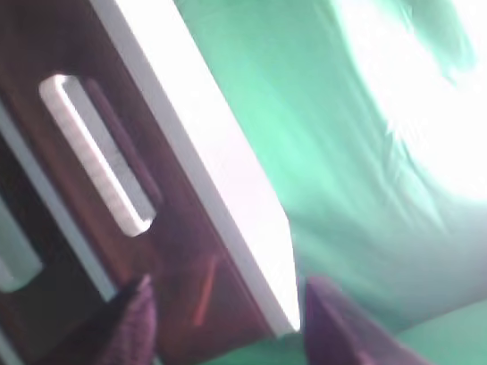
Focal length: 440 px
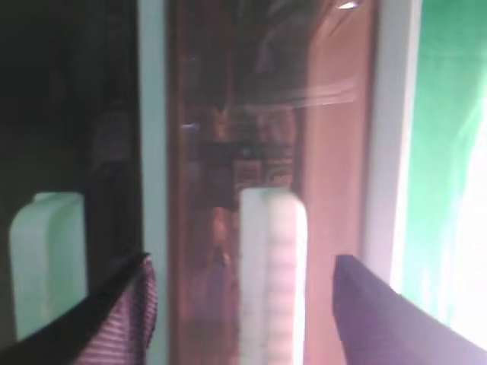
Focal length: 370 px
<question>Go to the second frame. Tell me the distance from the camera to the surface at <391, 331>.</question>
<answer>It's roughly 78 mm from the lens.</answer>
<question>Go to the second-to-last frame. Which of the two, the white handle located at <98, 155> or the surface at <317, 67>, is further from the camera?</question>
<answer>The surface at <317, 67> is farther.</answer>
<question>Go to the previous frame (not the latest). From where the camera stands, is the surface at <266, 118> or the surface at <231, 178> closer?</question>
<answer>The closer one is the surface at <231, 178>.</answer>
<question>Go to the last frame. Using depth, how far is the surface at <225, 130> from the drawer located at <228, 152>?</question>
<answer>approx 9 mm</answer>
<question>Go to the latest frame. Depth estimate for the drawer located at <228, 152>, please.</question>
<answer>155 mm, roughly.</answer>
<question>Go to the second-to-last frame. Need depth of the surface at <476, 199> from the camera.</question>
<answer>About 479 mm.</answer>
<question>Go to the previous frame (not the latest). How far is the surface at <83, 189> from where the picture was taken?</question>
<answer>Depth: 286 mm.</answer>
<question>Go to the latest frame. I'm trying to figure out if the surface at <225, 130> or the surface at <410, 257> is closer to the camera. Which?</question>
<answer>The surface at <225, 130>, by the look of it.</answer>
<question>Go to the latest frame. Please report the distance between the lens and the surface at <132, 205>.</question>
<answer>Roughly 156 mm from the viewpoint.</answer>
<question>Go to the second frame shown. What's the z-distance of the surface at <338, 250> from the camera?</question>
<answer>Its depth is about 162 mm.</answer>
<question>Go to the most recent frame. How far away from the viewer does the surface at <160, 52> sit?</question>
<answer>147 mm, roughly.</answer>
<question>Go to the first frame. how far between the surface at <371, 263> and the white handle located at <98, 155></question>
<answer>Around 356 mm, point to point.</answer>
